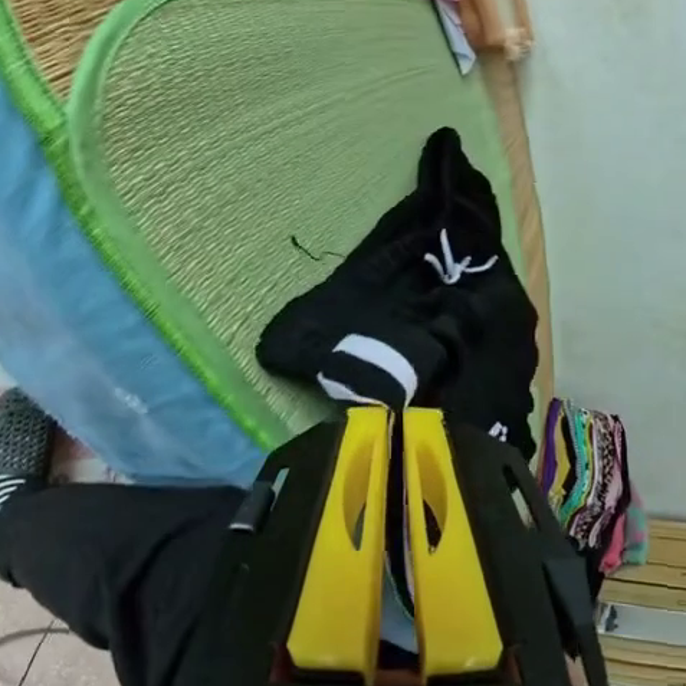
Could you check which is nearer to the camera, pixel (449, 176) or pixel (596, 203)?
pixel (449, 176)
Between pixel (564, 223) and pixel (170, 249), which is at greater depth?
pixel (564, 223)
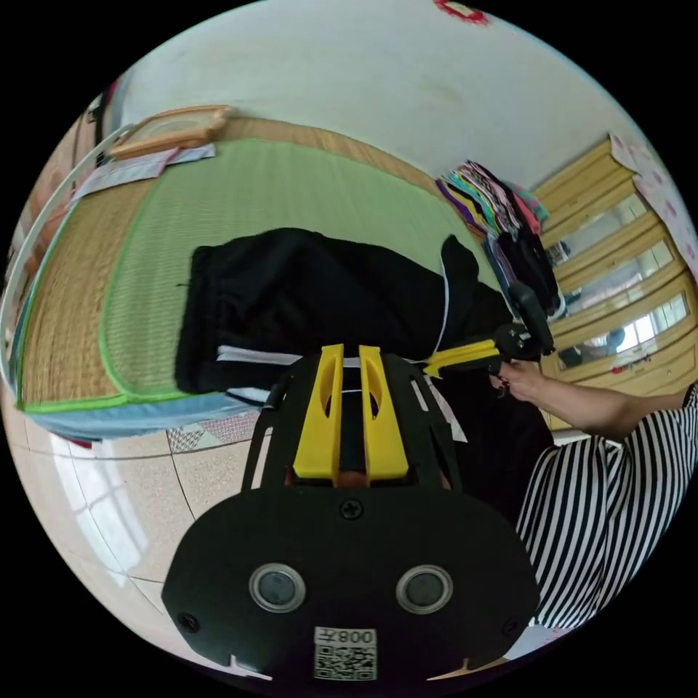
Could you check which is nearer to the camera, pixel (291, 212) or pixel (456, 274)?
pixel (291, 212)
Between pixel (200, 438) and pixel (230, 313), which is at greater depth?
pixel (200, 438)
